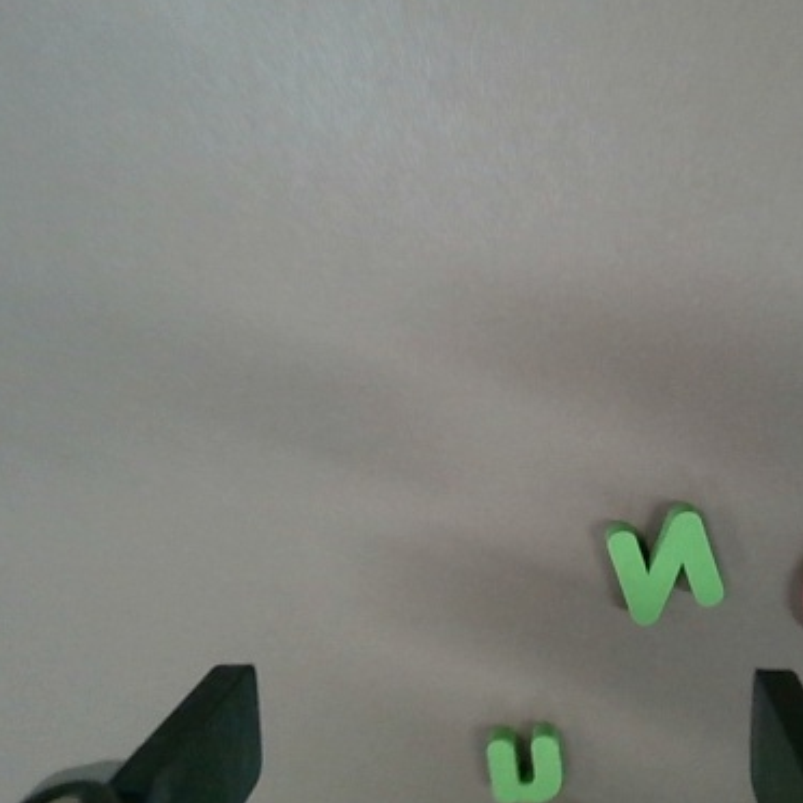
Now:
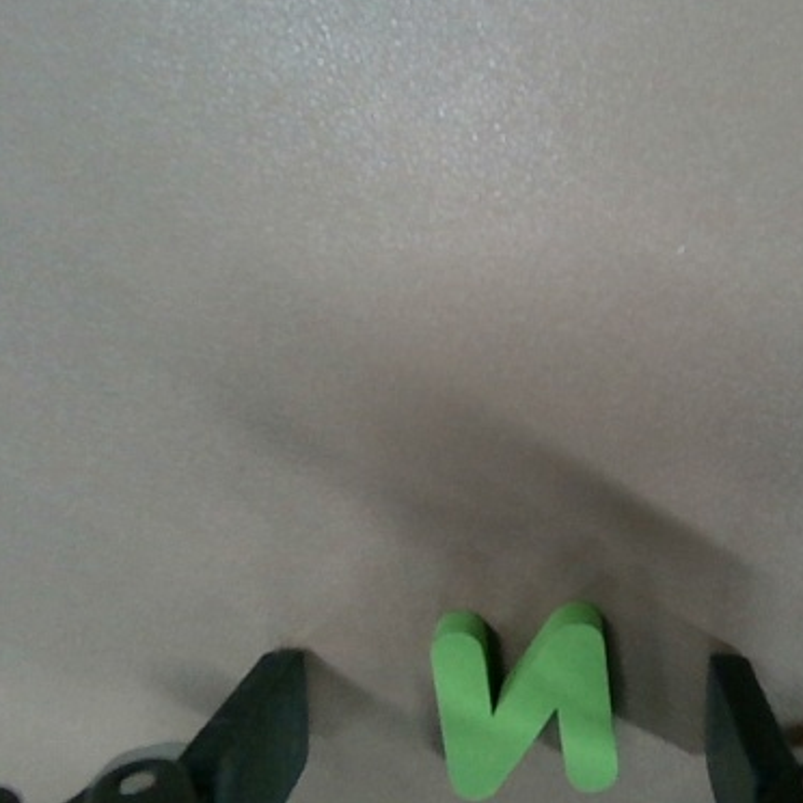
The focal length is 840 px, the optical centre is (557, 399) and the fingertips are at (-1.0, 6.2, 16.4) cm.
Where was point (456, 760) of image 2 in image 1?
[632, 602]
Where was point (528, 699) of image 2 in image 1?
[665, 561]
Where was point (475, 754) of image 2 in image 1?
[642, 597]
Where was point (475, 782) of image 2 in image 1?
[645, 614]
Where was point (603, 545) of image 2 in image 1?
[687, 467]
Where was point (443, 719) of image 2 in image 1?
[621, 581]
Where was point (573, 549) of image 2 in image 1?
[672, 473]
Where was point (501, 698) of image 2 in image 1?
[651, 563]
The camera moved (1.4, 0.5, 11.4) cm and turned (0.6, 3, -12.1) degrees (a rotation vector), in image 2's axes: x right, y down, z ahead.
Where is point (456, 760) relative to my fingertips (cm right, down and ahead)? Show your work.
Same point in image 1: (632, 602)
Lens distortion: small
Corrected for the turn = (632, 602) rotated by (-0.6, -3, 12.1) degrees = (543, 617)
Parallax in y = 617 - 760 = -143 px
Pixels from centre = 617 - 399 = 218 px
Depth = (focal length · move down - pixels from centre · move ahead) / parallax = (840 · 0.5 - 218 · 11.4) / (-143) = (420 - 2485.2) / (-143) = -2065.2 / (-143) = 14.4 cm
Right of the camera = (x - centre x) · depth / focal length = (456 - 557) · 14.4 / 840 = -1.7 cm
Down from the camera = (y - centre y) · depth / focal length = (760 - 399) · 14.4 / 840 = 6.2 cm
From the fingertips = (right, down, depth) - fingertips = (-1.7, 6.2, 14.4) - (-1.0, 6.2, 16.4) = (-0.7, 0.0, -2.0) cm
If I closed now, would that point be between the fingertips? yes
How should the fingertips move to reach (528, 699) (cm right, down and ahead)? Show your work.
Same point in image 1: (665, 561)
Lens distortion: small
Corrected for the turn = (665, 561) rotated by (-0.6, -3, 12.1) degrees = (584, 584)
Parallax in y = 584 - 699 = -115 px
Pixels from centre = 584 - 399 = 185 px
Depth = (focal length · move down - pixels from centre · move ahead) / parallax = (840 · 0.5 - 185 · 11.4) / (-115) = (420 - 2109) / (-115) = -1689 / (-115) = 14.7 cm
Right of the camera = (x - centre x) · depth / focal length = (528 - 557) · 14.7 / 840 = -0.5 cm
Down from the camera = (y - centre y) · depth / focal length = (699 - 399) · 14.7 / 840 = 5.2 cm
From the fingertips = (right, down, depth) - fingertips = (-0.5, 5.2, 14.7) - (-1.0, 6.2, 16.4) = (0.5, -1.0, -1.7) cm
If I closed now, would that point be between the fingertips? maybe
